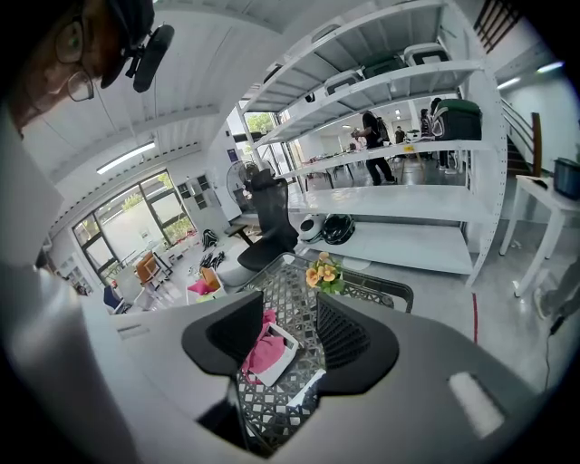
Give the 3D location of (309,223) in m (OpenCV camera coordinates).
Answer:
(0.233, -0.041, 1.633)

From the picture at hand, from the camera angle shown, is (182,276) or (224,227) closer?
(182,276)

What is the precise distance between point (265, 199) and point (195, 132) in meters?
3.370

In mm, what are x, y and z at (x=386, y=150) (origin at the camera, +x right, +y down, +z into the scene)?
(575, -453, 655)

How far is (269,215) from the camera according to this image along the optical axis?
139.5 cm

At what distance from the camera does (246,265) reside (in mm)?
1201

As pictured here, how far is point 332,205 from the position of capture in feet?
4.062

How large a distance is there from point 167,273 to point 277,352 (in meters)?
3.886

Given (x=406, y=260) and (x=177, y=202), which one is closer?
(x=406, y=260)

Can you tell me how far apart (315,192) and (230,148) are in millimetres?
4035

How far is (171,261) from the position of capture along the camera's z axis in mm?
3078

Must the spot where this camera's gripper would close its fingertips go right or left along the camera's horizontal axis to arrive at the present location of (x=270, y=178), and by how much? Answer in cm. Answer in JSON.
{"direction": "left", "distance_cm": 18.1}

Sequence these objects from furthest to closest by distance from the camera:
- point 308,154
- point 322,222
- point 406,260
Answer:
point 308,154 → point 322,222 → point 406,260

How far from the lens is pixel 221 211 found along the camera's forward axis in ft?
12.761

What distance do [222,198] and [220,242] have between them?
1.407 meters

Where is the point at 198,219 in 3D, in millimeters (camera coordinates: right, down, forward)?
(-2600, -197, 3441)

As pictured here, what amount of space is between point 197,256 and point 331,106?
12.522 feet

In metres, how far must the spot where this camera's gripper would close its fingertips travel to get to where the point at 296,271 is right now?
0.537

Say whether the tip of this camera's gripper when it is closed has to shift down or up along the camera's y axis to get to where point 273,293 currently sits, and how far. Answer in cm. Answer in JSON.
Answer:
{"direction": "down", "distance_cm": 22.8}

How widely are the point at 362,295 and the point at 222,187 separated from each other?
4.433m

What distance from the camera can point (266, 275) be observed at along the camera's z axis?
65.5cm

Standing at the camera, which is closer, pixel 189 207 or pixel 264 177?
pixel 264 177

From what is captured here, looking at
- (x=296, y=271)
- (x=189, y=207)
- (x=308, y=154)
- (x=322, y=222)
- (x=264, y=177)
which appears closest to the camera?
(x=296, y=271)

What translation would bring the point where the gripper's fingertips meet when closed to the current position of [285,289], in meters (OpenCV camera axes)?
(-0.014, 0.209, 0.434)

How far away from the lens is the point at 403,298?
12.34 inches

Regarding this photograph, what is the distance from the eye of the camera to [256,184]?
1.381 m

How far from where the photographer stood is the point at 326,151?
575.4 centimetres
